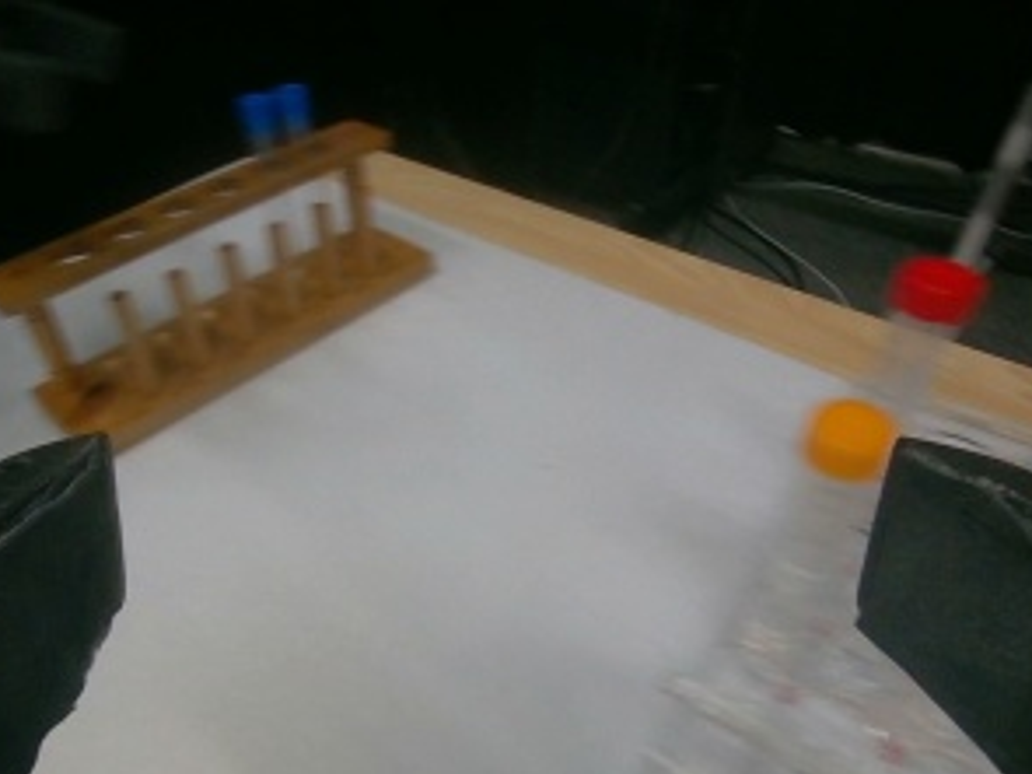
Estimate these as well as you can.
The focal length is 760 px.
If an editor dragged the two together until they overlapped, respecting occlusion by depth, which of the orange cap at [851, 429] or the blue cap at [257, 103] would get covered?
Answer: The blue cap
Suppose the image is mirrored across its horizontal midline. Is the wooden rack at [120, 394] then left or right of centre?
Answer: Left
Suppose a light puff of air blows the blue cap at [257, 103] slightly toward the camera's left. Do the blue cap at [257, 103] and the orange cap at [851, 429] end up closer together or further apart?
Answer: Further apart
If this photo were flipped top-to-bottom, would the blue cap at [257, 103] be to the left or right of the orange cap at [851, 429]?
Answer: Left
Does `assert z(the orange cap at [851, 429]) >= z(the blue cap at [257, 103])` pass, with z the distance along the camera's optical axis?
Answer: No
